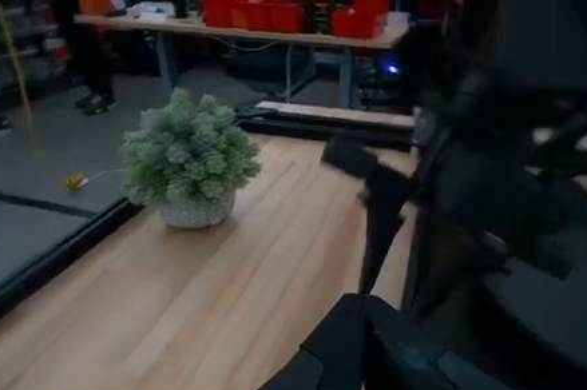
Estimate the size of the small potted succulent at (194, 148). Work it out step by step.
Real size ≈ 13.1 cm
Edge pixels: (155, 206), (224, 106)
Size in pixels = √((224 − 155)² + (206 − 106)²) = 121 px
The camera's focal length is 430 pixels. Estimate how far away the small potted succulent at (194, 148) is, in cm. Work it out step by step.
Depth = focal length × real size ÷ size in pixels = 430 × 13.1 ÷ 121 = 46.6 cm
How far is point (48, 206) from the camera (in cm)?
224.6
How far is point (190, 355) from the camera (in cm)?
34.2
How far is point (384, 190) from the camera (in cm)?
28.2
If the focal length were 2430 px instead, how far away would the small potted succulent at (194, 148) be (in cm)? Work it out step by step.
Depth = focal length × real size ÷ size in pixels = 2430 × 13.1 ÷ 121 = 263.1 cm
